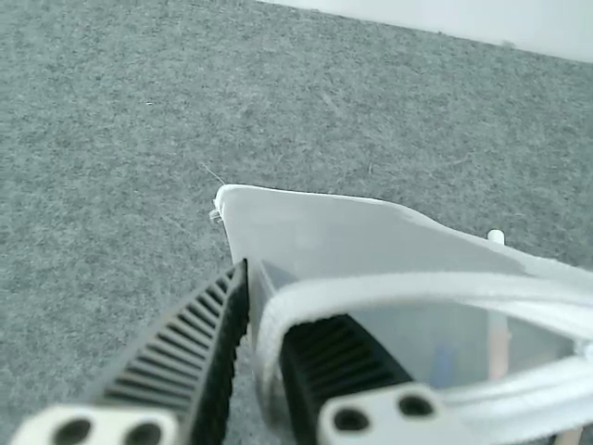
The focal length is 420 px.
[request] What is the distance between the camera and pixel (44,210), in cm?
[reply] 33.7 centimetres
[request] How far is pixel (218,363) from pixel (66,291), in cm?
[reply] 25.8 centimetres
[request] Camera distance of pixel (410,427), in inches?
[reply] 2.8 inches
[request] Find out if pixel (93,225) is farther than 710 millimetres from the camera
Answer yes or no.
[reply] No
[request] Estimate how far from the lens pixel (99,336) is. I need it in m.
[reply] 0.293 metres
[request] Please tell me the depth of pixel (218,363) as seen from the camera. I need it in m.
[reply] 0.097 metres
